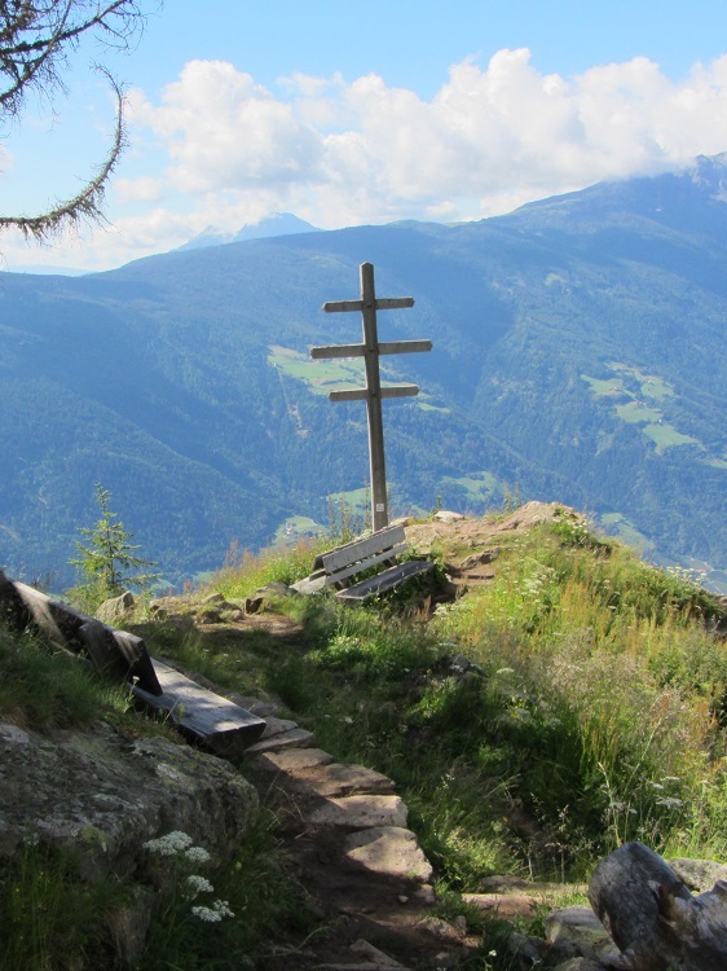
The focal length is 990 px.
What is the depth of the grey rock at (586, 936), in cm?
418.4
